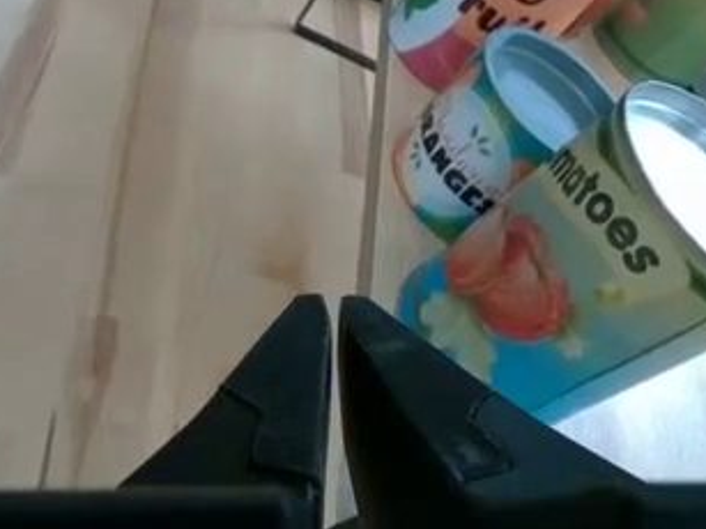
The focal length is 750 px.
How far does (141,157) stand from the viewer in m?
0.414

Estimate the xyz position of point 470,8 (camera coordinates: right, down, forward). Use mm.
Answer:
(46, -103, 300)

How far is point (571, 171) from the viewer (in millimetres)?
198

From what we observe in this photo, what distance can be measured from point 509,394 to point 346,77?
0.373 metres

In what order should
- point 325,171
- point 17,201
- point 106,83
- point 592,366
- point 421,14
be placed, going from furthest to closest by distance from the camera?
1. point 325,171
2. point 106,83
3. point 17,201
4. point 421,14
5. point 592,366

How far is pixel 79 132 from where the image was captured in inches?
15.74

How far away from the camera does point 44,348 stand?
331 mm

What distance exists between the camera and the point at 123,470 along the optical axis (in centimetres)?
32.4

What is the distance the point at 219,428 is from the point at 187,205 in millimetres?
359

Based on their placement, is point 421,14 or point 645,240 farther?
point 421,14

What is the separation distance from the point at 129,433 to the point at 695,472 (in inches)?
8.95

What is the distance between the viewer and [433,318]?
236mm

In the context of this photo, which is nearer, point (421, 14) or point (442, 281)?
point (442, 281)

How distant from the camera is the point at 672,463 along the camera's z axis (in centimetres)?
28.5

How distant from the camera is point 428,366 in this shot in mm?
84

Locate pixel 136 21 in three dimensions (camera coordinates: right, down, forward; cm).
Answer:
(-14.1, -15.8, 46.7)

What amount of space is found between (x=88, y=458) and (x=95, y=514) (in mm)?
309

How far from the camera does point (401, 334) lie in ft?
0.308

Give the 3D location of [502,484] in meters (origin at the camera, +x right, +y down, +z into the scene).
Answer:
(0.011, 0.017, 0.061)

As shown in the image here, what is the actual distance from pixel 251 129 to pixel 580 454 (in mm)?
424

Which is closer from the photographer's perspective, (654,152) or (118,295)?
(654,152)

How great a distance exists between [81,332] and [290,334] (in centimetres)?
28.0

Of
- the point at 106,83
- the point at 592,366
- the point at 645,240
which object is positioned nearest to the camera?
the point at 645,240
